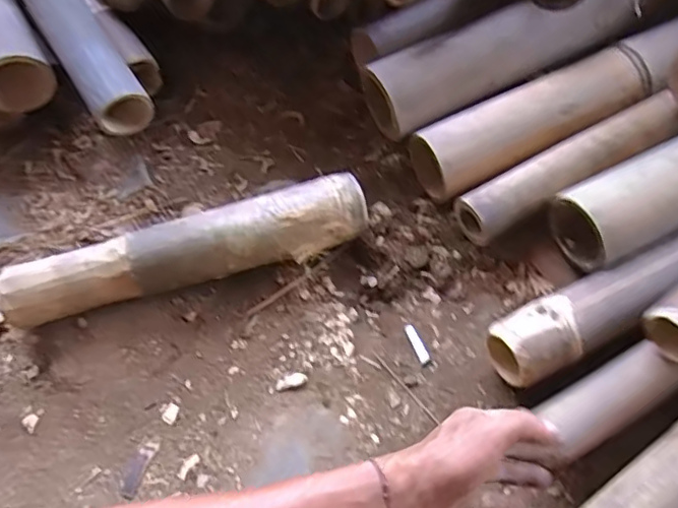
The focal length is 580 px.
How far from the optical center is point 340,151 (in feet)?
2.342

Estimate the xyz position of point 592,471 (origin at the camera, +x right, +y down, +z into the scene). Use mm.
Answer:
(224, 193, 504)

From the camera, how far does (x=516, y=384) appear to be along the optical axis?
51.5cm

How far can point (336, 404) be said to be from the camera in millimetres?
561

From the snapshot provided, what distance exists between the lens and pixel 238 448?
0.541 m

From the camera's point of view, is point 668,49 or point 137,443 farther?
point 668,49

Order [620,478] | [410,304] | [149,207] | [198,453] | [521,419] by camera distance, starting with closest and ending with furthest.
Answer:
[521,419]
[620,478]
[198,453]
[410,304]
[149,207]

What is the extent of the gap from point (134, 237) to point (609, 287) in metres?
0.456

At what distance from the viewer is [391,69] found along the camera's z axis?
0.640 meters

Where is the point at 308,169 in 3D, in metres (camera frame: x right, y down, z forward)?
(-0.036, -0.102, 0.701)

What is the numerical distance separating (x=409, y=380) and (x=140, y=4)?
0.568 metres

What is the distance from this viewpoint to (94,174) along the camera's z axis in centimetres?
70.4

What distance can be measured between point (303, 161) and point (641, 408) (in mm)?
447

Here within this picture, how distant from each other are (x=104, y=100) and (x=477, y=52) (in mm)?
408

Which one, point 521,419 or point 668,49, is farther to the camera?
point 668,49

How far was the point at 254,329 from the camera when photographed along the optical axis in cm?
60.9

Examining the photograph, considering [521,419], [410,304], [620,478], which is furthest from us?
[410,304]

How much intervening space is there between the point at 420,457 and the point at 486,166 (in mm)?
340

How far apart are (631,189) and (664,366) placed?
6.43 inches

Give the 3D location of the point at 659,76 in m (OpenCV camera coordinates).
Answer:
(0.362, -0.200, 0.641)

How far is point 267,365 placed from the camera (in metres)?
0.588

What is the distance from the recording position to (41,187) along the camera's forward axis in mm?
704
